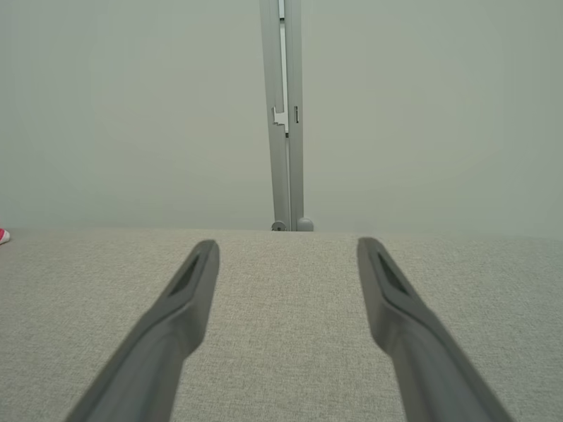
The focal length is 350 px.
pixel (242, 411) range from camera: 23.1 cm
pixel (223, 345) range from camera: 28.5 cm
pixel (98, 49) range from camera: 73.3 cm
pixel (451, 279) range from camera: 37.0 cm
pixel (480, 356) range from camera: 27.0 cm
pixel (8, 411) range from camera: 23.6 cm
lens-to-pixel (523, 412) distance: 22.4 cm
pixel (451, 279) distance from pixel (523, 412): 15.9 cm
